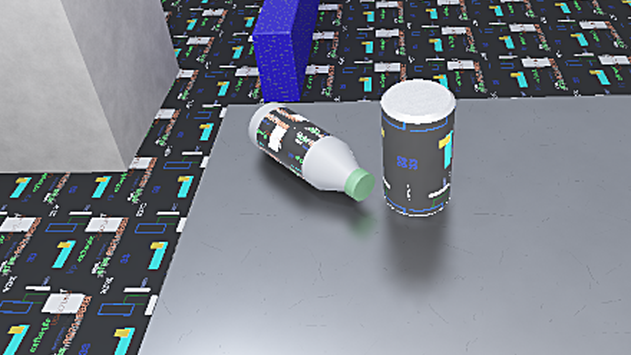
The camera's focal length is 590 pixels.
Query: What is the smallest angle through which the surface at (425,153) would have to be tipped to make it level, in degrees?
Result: 90
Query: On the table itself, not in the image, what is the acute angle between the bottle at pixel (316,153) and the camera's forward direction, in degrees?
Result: 36
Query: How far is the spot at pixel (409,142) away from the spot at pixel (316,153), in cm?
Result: 10.9
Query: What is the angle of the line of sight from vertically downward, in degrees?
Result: 48
